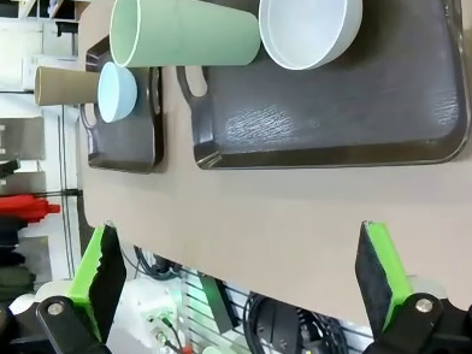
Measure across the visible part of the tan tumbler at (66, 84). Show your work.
Actual size ≈ 7.4 cm
Endpoints: (66, 69), (66, 104)
Apparent size = 104 − 69 = 35 px
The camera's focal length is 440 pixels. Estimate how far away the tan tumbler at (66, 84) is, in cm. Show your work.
Depth = focal length × actual size / apparent size = 440 × 7.4 / 35 = 93.0 cm
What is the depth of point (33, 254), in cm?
394.2
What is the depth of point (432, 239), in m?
0.331
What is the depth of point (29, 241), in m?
3.928
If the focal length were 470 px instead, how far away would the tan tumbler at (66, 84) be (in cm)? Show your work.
Depth = focal length × actual size / apparent size = 470 × 7.4 / 35 = 99.4 cm
